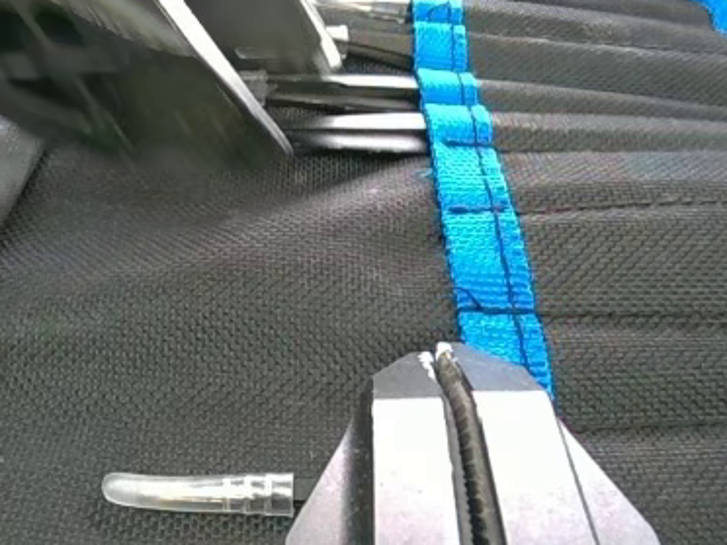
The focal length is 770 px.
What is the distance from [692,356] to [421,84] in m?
0.08

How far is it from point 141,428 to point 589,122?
0.334ft

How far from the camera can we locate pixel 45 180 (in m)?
0.14

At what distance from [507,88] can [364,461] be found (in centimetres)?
11.2

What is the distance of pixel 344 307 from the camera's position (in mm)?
121

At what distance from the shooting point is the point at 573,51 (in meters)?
0.18

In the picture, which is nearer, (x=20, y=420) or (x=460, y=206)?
(x=20, y=420)

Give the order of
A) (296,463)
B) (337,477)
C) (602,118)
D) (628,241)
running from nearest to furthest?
(337,477)
(296,463)
(628,241)
(602,118)

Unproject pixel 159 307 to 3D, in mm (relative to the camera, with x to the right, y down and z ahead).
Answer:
(-32, 6, 118)

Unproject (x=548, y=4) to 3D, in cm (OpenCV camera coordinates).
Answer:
(4.6, -6.7, 19.7)

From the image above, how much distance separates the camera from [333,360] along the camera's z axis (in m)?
0.12

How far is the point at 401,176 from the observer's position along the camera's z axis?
142 millimetres

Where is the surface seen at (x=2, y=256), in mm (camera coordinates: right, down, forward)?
(-59, -2, 126)

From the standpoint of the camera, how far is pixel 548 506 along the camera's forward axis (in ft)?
0.21

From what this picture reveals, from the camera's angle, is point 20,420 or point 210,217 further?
point 210,217

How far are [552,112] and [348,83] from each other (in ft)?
0.14

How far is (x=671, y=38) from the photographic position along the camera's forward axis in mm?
191

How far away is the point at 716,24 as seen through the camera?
0.20 m

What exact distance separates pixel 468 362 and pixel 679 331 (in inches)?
1.82

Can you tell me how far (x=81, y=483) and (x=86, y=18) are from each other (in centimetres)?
6.3

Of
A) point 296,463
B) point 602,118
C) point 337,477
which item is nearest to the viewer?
point 337,477

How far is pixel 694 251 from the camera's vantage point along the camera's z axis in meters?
0.12

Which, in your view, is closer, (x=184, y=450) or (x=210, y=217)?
(x=184, y=450)
